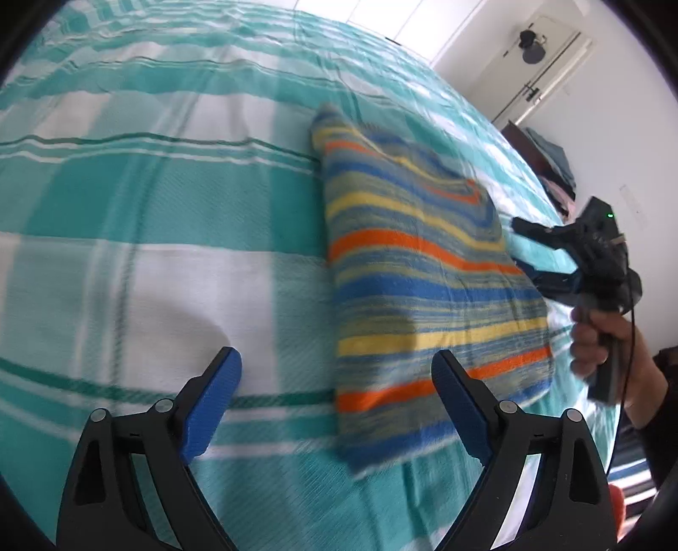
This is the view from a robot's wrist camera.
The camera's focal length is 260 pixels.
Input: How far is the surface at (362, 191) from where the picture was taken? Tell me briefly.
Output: 5.7 inches from the camera.
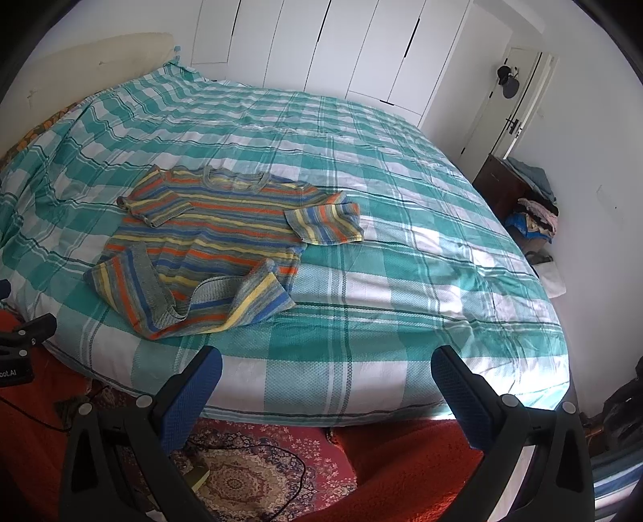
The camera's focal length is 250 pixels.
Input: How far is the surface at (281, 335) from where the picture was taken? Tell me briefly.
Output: 11.8 inches from the camera.
